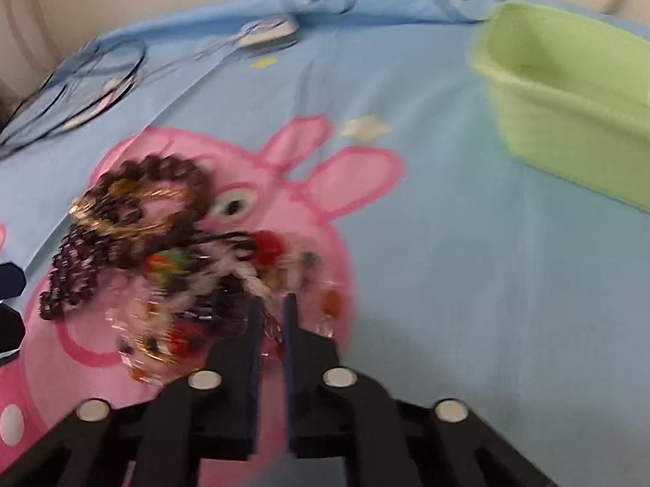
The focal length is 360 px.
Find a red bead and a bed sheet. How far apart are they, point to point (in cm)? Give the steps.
Red bead: at (270, 246), depth ≈ 14.6 cm
Bed sheet: at (514, 291), depth ≈ 11.5 cm
Difference across the image ≈ 9.7 cm
Depth difference = 14.6 − 11.5 = 3.1 cm
Distance = √(difference across the image² + depth difference²) = √(9.7² + 3.1²) = 10.2 cm
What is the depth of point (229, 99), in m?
0.28
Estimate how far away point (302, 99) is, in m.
0.25
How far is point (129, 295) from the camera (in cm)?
16.5
